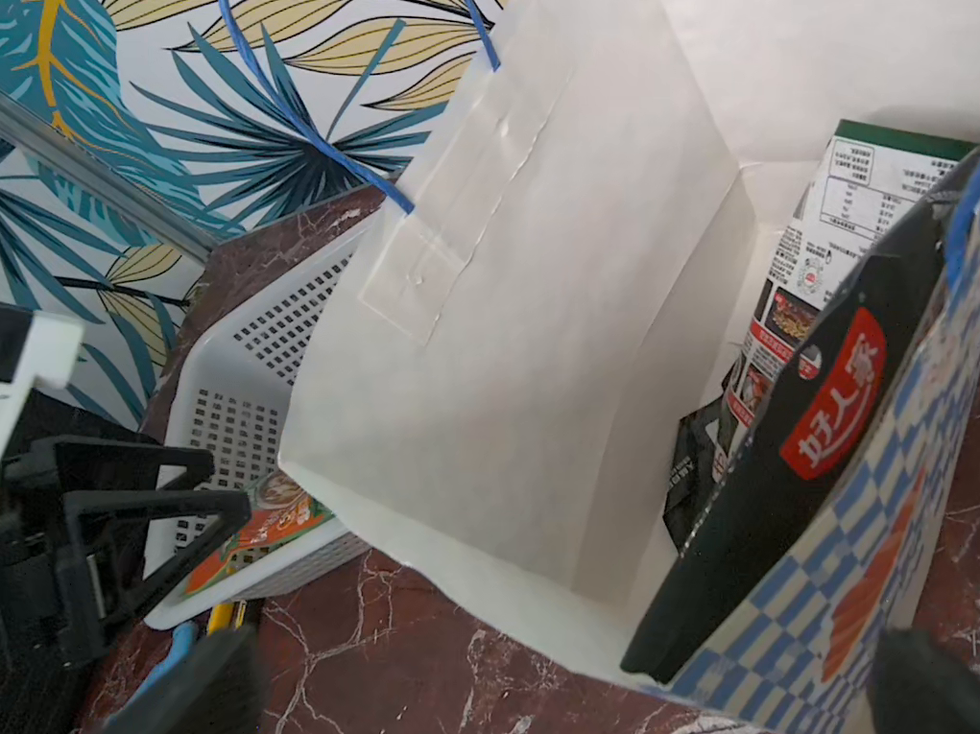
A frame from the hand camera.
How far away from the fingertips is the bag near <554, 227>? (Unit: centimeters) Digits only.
26.2

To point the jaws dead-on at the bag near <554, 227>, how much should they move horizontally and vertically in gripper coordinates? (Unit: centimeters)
0.7 to the left, 3.6 down

